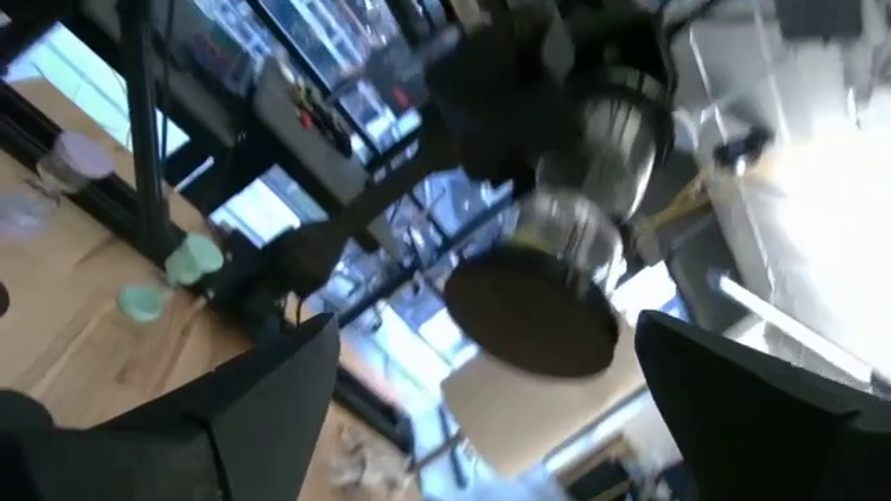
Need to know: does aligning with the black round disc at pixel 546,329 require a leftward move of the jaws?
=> no
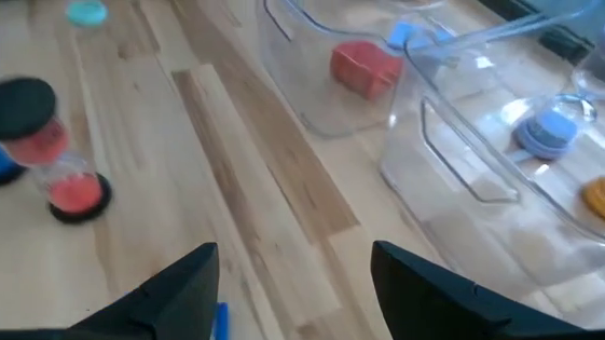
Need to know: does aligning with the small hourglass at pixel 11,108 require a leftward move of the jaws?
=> yes
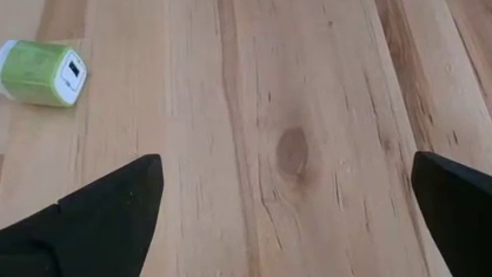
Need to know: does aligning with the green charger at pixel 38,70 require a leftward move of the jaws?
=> yes
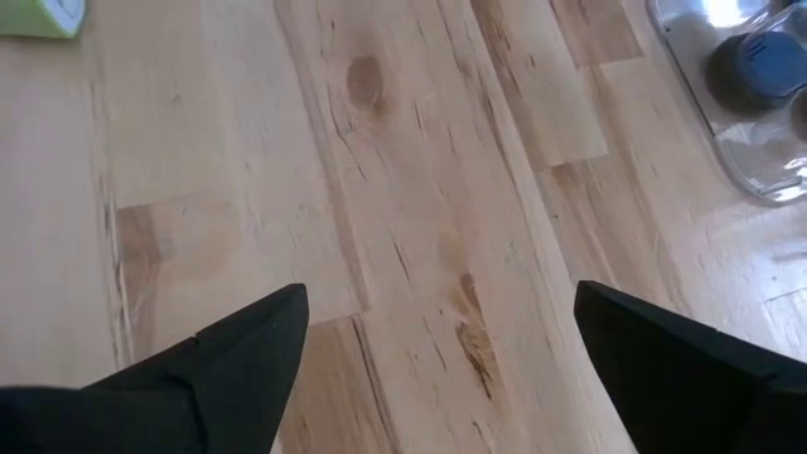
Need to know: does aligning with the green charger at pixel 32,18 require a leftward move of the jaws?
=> yes
